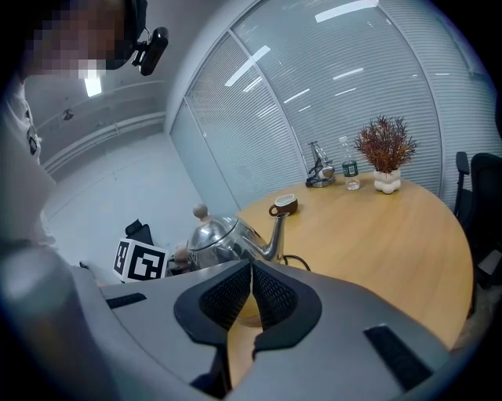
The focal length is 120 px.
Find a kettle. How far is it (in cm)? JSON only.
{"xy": [222, 238], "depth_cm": 14.8}
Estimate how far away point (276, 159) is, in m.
1.008
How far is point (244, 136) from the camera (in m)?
1.080
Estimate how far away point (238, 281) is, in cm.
8.7
